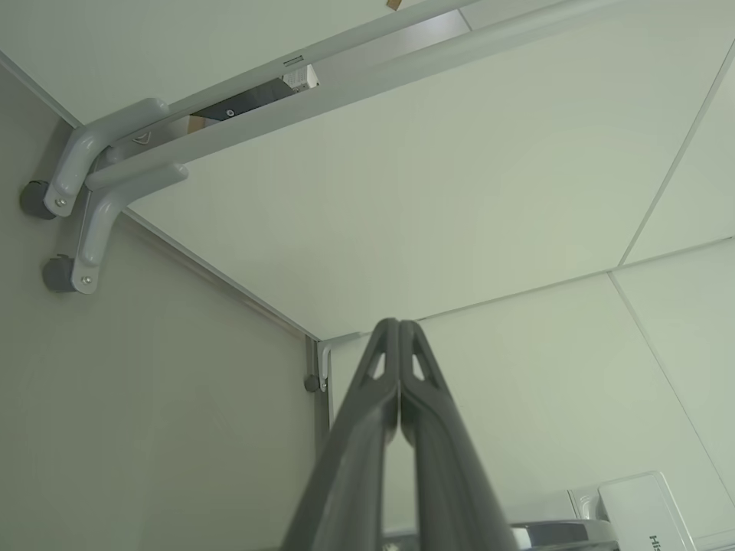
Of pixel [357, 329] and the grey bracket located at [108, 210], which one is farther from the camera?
pixel [357, 329]
